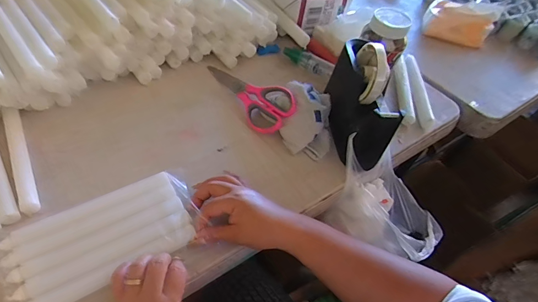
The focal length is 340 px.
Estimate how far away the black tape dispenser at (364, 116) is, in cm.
50.7
